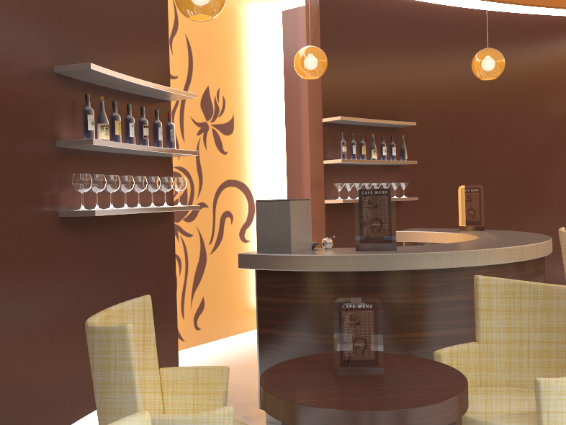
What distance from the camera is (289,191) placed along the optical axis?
8057 millimetres

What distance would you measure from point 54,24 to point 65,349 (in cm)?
196

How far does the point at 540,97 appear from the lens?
8.61m

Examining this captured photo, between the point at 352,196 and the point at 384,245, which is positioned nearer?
the point at 384,245

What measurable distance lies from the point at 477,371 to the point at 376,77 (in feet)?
15.5

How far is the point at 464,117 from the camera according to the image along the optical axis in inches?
321

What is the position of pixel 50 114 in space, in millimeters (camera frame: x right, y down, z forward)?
(-1376, -576, 3736)

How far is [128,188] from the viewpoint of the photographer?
4.27m

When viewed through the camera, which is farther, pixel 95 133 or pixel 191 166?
pixel 191 166

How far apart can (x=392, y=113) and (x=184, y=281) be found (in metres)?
3.20

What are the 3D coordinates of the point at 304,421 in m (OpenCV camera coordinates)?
(0.08, 0.78, 2.39)

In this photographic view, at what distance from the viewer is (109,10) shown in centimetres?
438

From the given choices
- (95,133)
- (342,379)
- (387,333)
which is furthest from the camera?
(95,133)

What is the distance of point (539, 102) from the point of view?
28.3 ft

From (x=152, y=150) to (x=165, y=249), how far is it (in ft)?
2.99

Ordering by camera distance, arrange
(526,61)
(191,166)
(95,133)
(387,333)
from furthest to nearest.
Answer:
(526,61) > (191,166) > (95,133) > (387,333)

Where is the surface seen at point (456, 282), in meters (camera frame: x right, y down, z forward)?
(1.06, 0.42, 3.94)

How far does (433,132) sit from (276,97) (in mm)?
2031

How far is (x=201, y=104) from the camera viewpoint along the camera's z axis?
643 centimetres

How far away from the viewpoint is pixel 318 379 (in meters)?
2.71

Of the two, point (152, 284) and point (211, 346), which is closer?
point (152, 284)

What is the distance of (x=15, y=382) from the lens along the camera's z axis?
11.0 feet

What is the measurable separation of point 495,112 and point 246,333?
436cm
